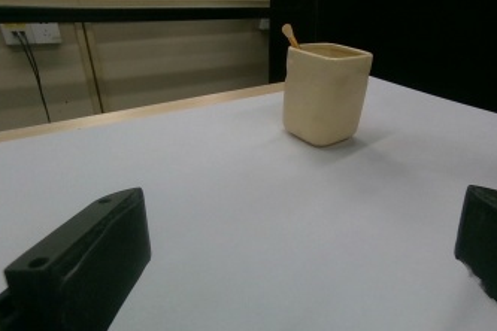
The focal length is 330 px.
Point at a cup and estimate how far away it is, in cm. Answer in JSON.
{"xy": [327, 91], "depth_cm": 36.8}
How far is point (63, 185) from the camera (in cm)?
30.6
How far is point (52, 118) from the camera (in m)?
1.31
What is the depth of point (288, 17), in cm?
142.6
